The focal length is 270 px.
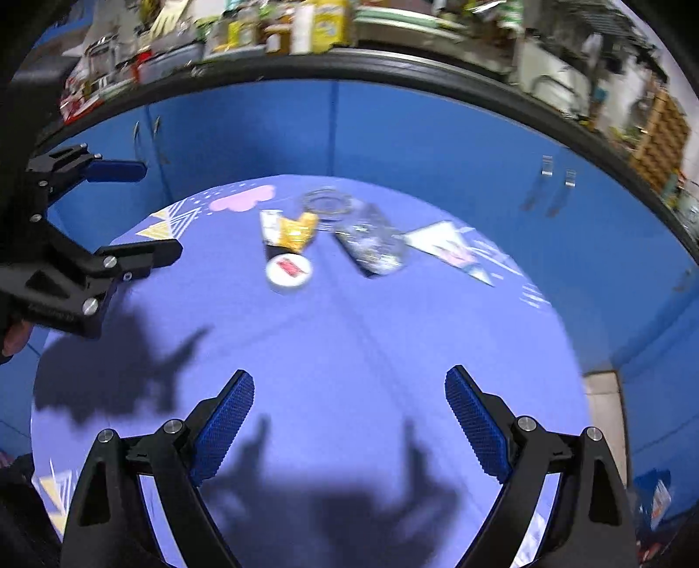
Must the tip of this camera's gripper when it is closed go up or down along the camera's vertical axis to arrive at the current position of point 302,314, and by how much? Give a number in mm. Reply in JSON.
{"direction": "up", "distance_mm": 22}

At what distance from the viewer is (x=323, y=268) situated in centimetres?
24.5

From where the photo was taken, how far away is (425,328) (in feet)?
0.70

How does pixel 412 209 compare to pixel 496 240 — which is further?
pixel 496 240

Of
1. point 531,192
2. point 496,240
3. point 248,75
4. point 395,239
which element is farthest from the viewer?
point 496,240

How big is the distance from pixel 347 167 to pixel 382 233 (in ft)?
0.66

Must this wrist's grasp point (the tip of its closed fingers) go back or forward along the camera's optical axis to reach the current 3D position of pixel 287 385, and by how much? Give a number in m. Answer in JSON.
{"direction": "forward", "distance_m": 0.045}

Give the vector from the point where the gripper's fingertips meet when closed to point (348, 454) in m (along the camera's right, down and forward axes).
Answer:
(-0.002, 0.063, 0.020)

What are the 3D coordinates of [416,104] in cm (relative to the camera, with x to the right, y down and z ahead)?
(9.4, -26.7, 29.5)

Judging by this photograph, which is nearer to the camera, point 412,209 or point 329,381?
point 329,381

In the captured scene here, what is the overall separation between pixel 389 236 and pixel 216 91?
0.37 m

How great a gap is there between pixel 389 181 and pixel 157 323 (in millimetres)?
377

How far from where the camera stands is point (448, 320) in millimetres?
221

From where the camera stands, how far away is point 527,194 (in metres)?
0.36

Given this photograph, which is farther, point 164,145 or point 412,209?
point 164,145

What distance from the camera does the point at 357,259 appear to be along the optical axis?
0.25 meters

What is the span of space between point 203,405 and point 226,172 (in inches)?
18.40

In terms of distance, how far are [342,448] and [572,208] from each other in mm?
533

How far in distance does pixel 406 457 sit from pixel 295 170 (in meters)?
0.43

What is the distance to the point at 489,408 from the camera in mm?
77

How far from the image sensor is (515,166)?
1.074 feet

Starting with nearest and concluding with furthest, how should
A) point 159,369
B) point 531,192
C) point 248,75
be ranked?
point 159,369
point 248,75
point 531,192

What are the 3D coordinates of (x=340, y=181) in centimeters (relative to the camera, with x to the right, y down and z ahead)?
(-1.3, -16.1, 35.0)

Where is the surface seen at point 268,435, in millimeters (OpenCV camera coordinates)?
(-52, 90, 151)

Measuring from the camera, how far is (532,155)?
0.30m

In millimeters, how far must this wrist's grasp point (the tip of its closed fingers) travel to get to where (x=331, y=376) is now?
58

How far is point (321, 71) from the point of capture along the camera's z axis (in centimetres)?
27.4
